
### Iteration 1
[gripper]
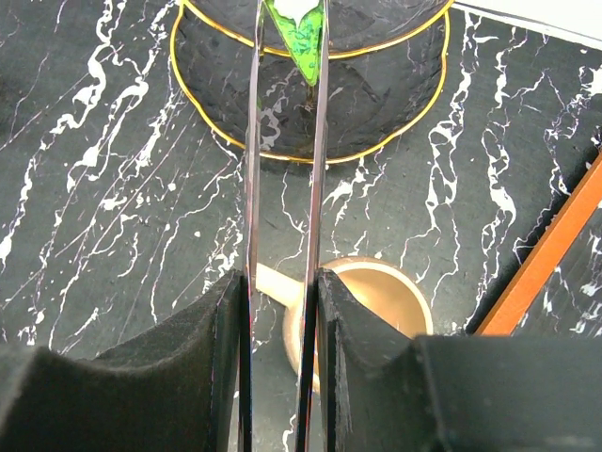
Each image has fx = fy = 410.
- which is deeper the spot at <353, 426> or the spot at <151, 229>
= spot at <151, 229>

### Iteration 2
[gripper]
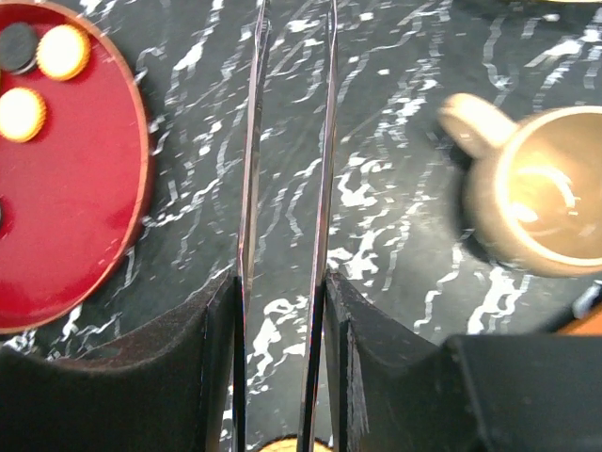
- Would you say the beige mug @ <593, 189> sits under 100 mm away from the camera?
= No
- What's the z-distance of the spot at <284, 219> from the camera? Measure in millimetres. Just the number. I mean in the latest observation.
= 336
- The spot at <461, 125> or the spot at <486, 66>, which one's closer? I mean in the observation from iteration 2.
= spot at <461, 125>
